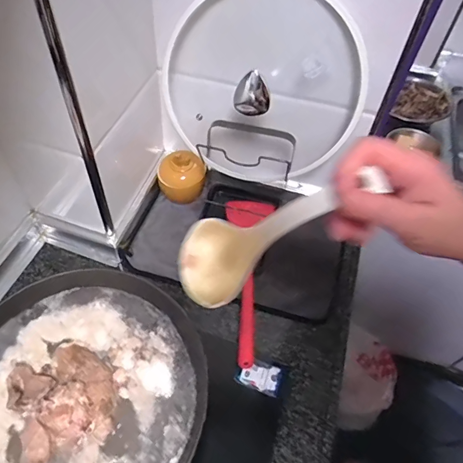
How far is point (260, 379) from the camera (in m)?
0.59
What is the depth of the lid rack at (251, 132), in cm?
65.8
